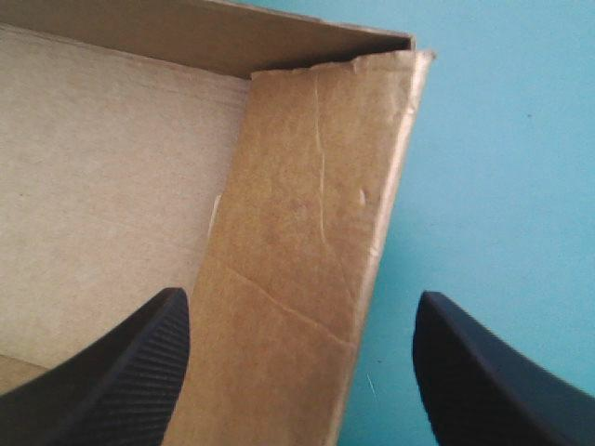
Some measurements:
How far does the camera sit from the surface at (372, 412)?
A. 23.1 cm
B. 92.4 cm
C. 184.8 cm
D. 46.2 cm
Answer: A
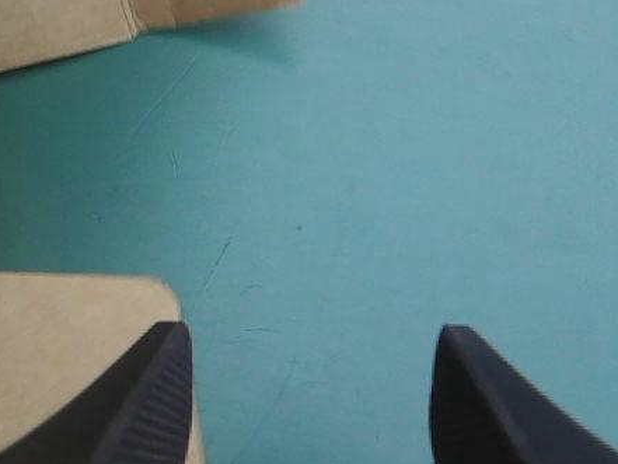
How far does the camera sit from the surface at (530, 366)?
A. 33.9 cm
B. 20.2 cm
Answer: A
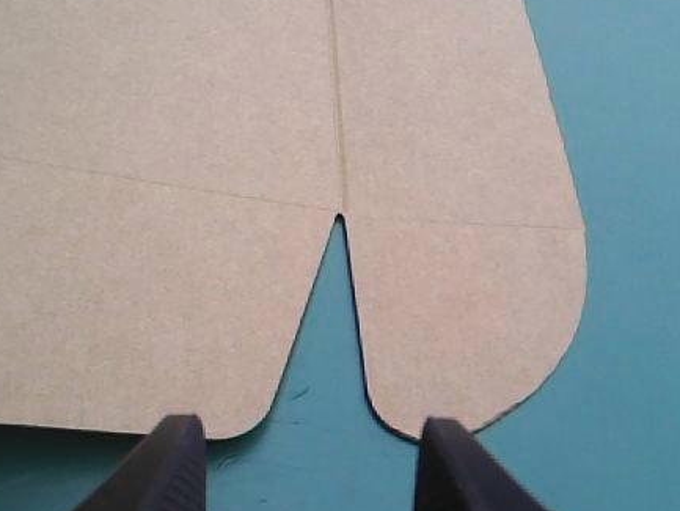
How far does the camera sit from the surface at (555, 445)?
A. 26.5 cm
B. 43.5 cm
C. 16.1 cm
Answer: A
